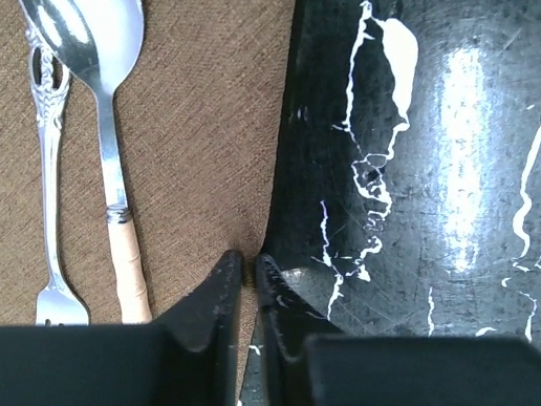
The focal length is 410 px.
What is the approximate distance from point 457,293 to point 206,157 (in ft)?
0.319

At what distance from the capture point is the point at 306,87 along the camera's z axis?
0.123 m

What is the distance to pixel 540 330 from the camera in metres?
0.140

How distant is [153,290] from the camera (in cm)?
16.6

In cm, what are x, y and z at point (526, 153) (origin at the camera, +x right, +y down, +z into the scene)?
(7.3, -1.4, 11.8)

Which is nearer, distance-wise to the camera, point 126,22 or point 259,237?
point 126,22

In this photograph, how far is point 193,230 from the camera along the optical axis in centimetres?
15.0

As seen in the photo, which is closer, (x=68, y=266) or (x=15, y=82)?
(x=15, y=82)

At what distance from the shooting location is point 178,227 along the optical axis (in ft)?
0.494

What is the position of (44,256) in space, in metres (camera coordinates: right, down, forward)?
(-0.097, 0.023, 0.171)

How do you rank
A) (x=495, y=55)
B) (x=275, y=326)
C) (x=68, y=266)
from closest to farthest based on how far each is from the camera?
(x=275, y=326)
(x=495, y=55)
(x=68, y=266)

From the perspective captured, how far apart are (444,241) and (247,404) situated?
4.58 inches

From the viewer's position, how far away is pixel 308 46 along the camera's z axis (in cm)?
11.8

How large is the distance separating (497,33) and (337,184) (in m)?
0.059

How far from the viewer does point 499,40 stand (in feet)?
0.355

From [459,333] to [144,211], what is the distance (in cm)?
12.3

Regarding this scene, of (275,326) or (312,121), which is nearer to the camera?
(275,326)

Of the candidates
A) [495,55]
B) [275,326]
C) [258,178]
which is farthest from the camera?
[258,178]

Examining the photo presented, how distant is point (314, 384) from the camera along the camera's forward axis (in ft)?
0.148

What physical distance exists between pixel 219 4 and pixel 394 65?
0.172ft

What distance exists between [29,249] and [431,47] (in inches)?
6.71

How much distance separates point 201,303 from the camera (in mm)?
96

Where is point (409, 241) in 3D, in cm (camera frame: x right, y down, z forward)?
(4.6, 1.3, 13.6)
